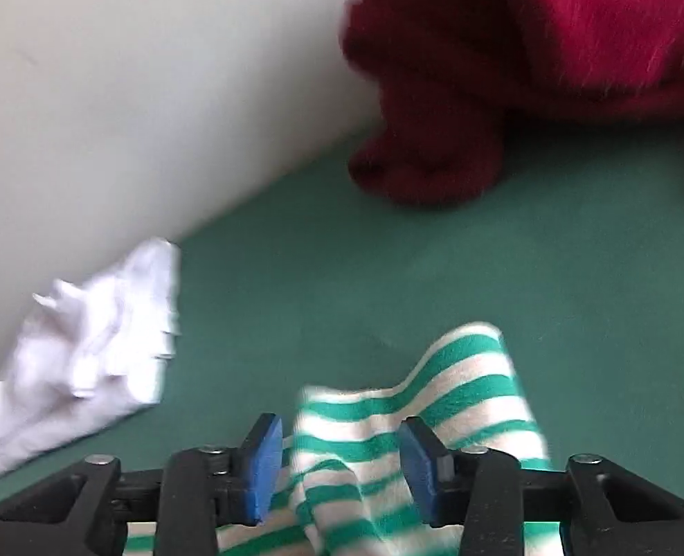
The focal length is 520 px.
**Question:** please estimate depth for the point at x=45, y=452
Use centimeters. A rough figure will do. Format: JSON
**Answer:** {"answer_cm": 34}

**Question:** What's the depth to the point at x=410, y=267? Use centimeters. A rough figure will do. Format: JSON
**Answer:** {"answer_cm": 25}

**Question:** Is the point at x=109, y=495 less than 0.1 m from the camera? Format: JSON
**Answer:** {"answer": true}

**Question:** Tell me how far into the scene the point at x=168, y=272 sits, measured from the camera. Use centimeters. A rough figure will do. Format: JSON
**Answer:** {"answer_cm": 39}

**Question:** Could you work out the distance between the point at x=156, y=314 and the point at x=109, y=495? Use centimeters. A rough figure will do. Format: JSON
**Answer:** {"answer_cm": 29}

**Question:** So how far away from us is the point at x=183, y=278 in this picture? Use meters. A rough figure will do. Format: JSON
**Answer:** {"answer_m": 0.39}

